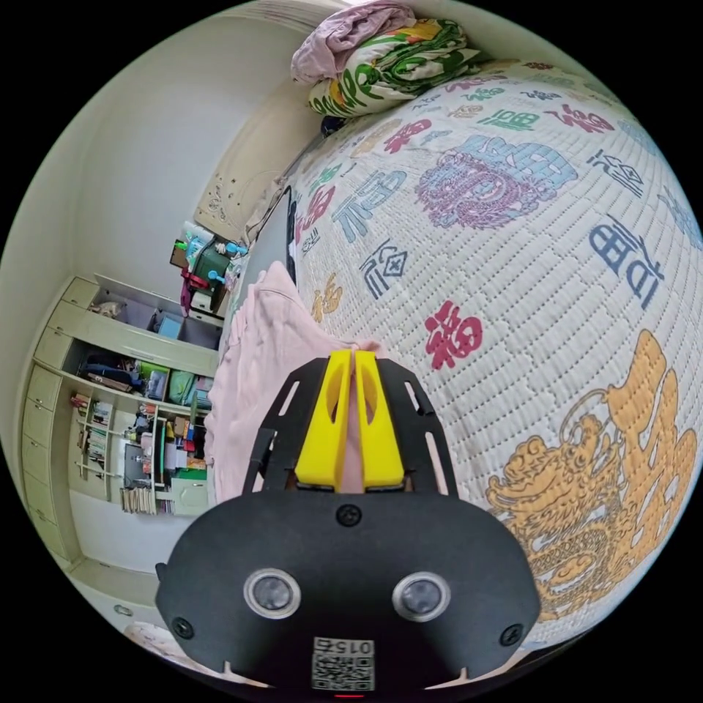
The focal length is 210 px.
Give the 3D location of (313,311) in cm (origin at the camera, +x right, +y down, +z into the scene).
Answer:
(-6.3, -7.7, 34.9)

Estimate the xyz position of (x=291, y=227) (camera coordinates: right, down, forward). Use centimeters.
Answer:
(-20.0, -43.9, 61.1)

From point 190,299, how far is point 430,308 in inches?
110.47

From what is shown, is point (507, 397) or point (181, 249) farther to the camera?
point (181, 249)

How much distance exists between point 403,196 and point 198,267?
2446 mm

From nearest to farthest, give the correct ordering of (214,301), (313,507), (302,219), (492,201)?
(313,507)
(492,201)
(302,219)
(214,301)

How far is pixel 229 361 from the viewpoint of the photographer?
68.3cm

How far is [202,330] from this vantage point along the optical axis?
9.766 feet

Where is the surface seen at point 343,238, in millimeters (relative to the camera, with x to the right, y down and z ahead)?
(-11, -217, 346)

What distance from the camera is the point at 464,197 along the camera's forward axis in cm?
18.1

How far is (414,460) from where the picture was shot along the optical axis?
6.3 cm

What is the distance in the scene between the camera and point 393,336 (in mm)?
219

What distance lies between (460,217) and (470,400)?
0.636 feet

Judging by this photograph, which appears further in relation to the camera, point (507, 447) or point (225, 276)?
point (225, 276)

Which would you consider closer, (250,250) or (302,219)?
(302,219)

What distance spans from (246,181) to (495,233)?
242.2 centimetres

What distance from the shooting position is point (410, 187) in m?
0.254

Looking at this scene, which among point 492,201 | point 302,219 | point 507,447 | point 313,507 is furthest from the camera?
point 302,219

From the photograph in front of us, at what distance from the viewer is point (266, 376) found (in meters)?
0.375

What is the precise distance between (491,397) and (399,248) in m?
0.202

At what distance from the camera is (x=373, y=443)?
70 millimetres

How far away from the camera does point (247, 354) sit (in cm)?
49.8

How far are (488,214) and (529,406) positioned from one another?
0.189m
